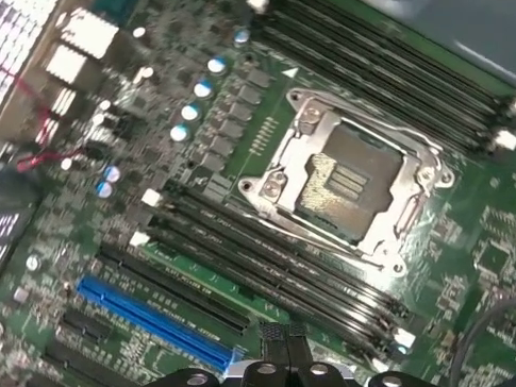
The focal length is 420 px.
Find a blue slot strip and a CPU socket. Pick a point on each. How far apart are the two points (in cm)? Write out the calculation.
Blue slot strip: pixel (130, 309), depth ≈ 22.1 cm
CPU socket: pixel (350, 178), depth ≈ 22.9 cm
Difference across the image ≈ 13.7 cm
Depth difference = 22.9 - 22.1 = 0.8 cm
Total distance = sqrt(difference across the image^2 + depth difference^2) = sqrt(13.7^2 + 0.8^2) = 13.7 cm
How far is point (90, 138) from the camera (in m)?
0.231
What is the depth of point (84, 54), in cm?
20.3
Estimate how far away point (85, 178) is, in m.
0.231
